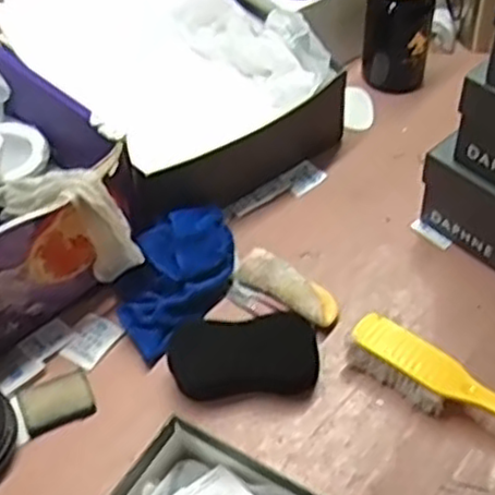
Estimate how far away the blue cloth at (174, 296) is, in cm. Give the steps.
Edges: (121, 324), (226, 223)
True span ~ 13.6 cm
Apparent span = sqrt((226 - 121)**2 + (324 - 223)**2) = 146 px
Focal length ~ 780 px
Depth = focal length * true span / apparent span = 780 * 13.6 / 146 = 72.7 cm
